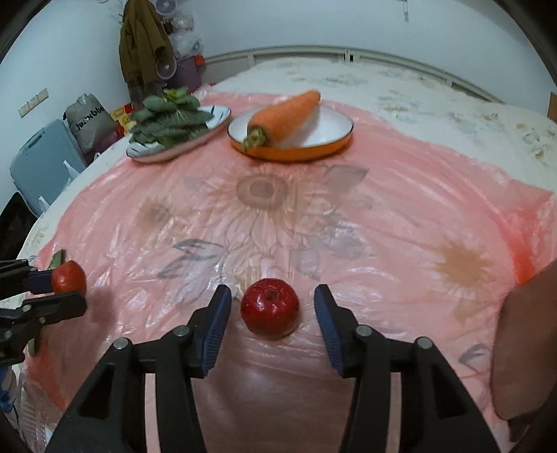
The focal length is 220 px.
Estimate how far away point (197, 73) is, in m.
1.507
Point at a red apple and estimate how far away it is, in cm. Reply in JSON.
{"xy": [269, 308], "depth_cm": 10.6}
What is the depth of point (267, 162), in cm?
22.9
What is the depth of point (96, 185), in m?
0.248
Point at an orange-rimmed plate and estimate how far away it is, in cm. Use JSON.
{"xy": [326, 134], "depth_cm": 24.8}
